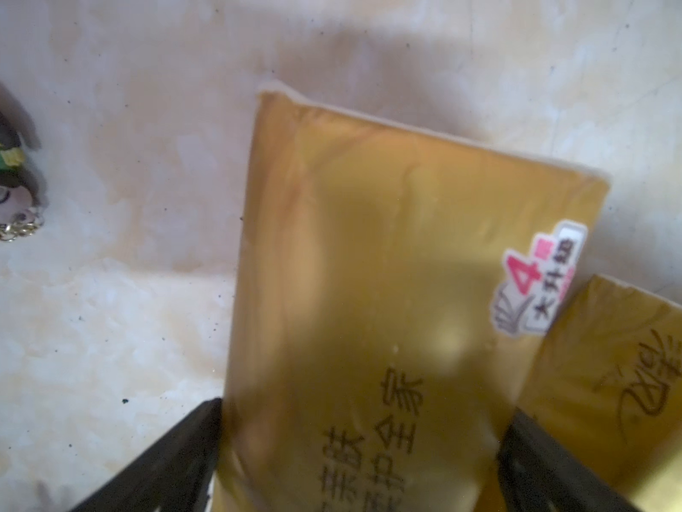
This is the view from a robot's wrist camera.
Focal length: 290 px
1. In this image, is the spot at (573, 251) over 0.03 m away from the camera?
yes
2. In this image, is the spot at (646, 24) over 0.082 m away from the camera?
yes
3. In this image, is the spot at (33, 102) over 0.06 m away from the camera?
yes
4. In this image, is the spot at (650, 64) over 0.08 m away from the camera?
yes
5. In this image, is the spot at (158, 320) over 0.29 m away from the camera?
no
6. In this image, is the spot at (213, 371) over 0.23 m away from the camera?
no
